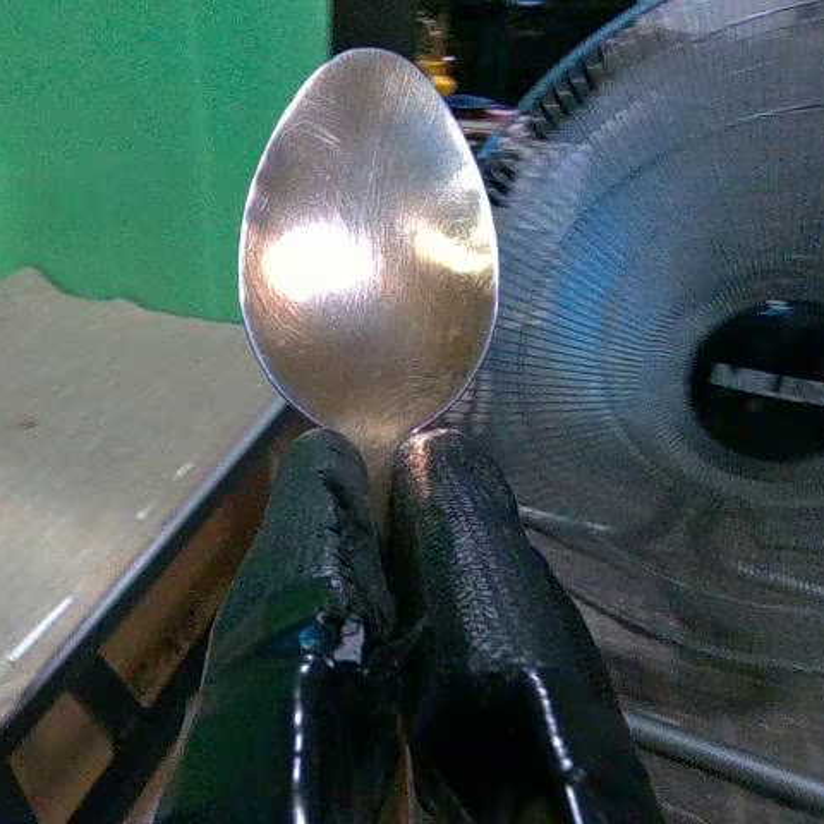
The spoon appears at a camera distance of 12 cm.
For the spoon, the width is 5 cm.
